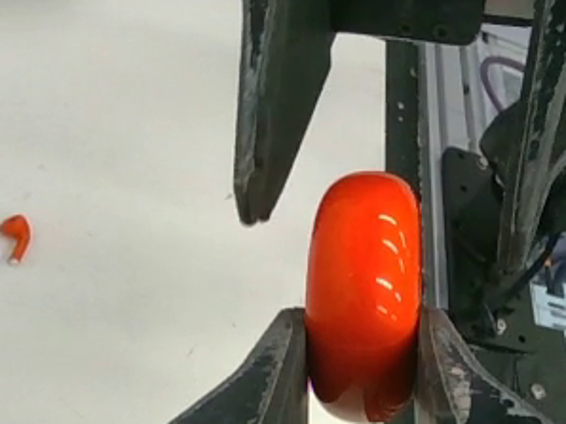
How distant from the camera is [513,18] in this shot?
0.18 m

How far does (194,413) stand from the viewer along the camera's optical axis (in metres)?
0.09

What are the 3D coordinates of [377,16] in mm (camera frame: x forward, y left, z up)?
(195, -25, 51)

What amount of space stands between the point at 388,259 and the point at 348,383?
0.074 ft

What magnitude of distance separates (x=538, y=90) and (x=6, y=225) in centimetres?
40.8

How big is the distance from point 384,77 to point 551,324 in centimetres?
28.3

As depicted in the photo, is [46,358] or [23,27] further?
[23,27]

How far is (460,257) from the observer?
22.65 inches

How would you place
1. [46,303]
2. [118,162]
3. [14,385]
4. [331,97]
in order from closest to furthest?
[14,385] < [46,303] < [118,162] < [331,97]

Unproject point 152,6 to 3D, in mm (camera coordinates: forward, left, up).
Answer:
(660, 111, 177)

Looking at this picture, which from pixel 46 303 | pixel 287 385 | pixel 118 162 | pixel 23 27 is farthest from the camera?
pixel 23 27

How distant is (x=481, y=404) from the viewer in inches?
3.59

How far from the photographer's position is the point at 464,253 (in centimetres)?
57.8

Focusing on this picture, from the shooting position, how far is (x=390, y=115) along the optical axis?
2.257 ft

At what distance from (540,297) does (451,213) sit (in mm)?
100

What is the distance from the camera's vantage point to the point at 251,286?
51.4 cm

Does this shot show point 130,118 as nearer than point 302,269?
No

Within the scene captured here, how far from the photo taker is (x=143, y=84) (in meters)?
0.60

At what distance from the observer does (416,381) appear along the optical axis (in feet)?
0.42

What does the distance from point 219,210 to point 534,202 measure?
0.42 meters

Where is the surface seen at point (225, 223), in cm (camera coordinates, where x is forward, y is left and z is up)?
(54.0, 4.0, -0.8)

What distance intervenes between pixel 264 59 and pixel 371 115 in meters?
0.53

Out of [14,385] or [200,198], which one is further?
[200,198]
